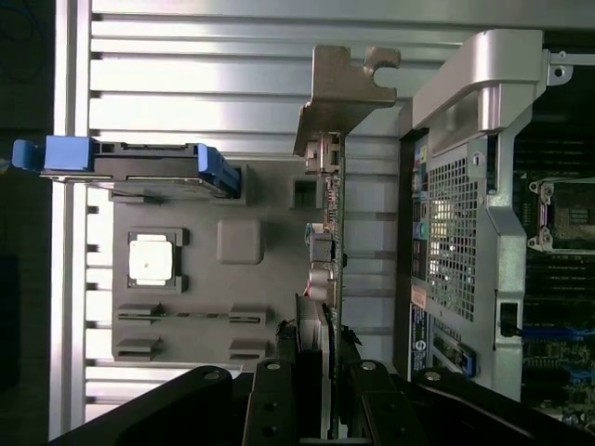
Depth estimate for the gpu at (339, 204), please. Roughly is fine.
It's about 13 cm away.
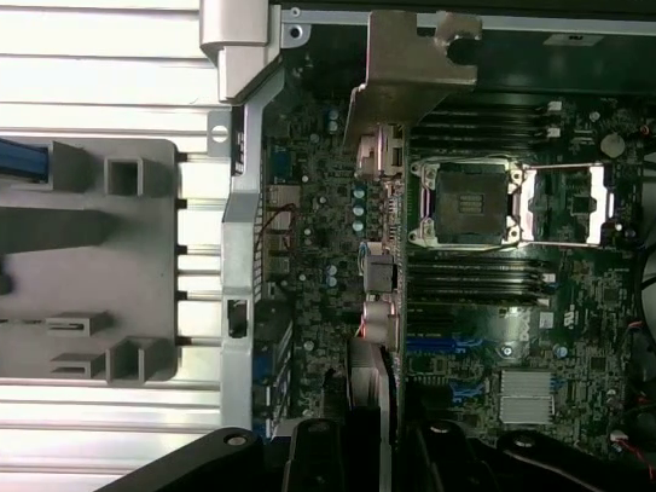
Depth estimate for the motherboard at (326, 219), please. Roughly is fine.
It's about 39 cm away.
